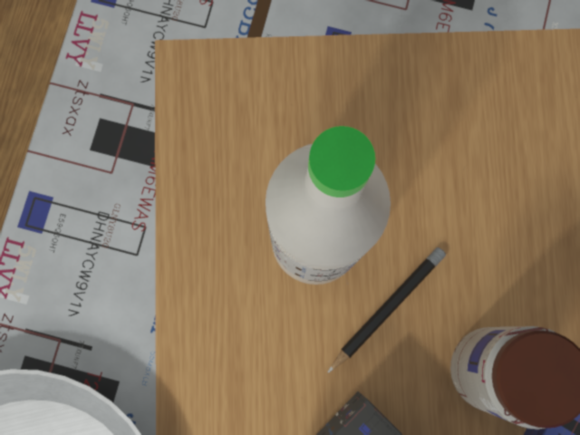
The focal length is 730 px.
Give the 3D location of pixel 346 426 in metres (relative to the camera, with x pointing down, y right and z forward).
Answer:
(0.152, 0.041, 0.530)

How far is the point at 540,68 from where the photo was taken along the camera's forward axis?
25.61 inches

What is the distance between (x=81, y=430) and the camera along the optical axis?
597mm

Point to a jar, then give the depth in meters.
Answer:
[519, 374], 0.480 meters

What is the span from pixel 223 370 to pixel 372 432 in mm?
143

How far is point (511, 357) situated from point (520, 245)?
0.168 meters

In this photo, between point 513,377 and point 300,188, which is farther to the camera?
point 513,377

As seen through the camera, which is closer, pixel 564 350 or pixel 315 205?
pixel 315 205

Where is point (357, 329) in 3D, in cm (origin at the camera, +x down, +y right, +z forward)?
(9.4, 5.7, 61.4)

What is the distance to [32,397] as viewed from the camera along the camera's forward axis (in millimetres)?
596

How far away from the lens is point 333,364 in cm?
60.3

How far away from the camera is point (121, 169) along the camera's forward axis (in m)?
0.635

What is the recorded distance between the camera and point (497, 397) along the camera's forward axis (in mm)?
489

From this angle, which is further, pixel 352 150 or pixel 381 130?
pixel 381 130

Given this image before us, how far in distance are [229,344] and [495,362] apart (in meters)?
0.225

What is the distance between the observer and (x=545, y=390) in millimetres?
478

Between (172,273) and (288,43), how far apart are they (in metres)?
0.229

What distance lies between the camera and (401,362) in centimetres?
61.0
